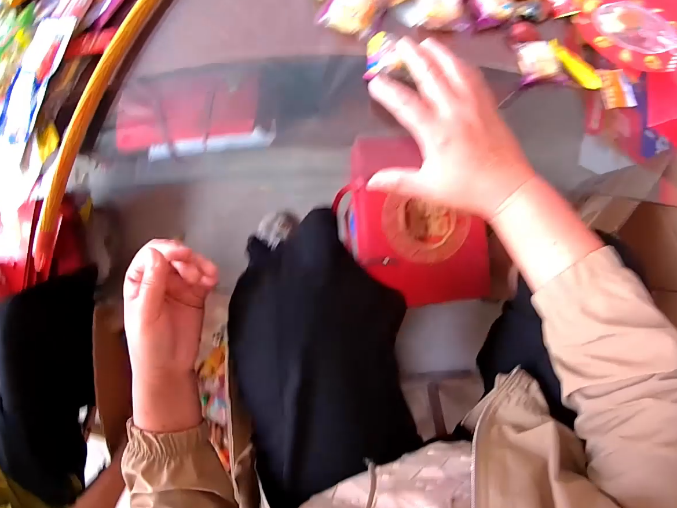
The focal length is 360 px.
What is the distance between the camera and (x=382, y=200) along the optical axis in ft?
1.688

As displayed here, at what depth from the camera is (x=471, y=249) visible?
0.521 meters

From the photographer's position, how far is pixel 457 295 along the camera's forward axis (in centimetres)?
53.2

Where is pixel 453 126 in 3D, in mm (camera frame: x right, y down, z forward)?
(91, -106, 269)

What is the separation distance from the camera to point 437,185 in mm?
298

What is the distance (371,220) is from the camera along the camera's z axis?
20.18 inches

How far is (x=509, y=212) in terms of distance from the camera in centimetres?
27.4

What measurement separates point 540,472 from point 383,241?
0.372 meters

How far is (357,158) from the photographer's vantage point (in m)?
0.533

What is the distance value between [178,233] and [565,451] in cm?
82.9

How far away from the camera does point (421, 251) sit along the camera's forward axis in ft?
1.695

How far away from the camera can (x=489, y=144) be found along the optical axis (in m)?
0.266

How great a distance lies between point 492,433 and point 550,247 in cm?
17.6

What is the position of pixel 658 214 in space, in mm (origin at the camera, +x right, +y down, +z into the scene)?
(742, -106, 584)

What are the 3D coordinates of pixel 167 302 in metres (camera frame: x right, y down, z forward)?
(-0.156, 0.042, 0.295)

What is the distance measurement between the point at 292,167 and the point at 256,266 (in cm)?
52.6
